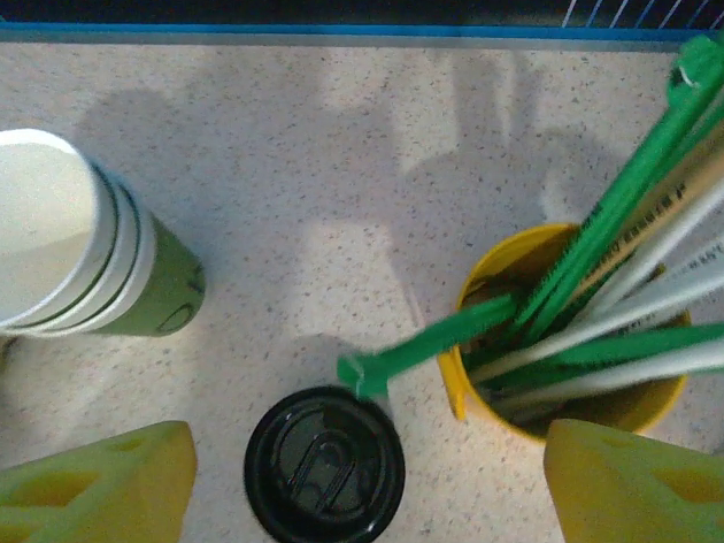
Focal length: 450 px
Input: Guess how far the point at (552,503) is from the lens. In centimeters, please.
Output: About 26.7 cm.
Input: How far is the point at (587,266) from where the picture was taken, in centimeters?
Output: About 19.2 cm.
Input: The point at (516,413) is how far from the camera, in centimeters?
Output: About 25.3 cm.
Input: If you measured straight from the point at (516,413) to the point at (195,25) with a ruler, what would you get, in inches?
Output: About 15.8 in.
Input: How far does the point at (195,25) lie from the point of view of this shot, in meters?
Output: About 0.392 m.
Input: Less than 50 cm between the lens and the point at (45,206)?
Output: Yes.
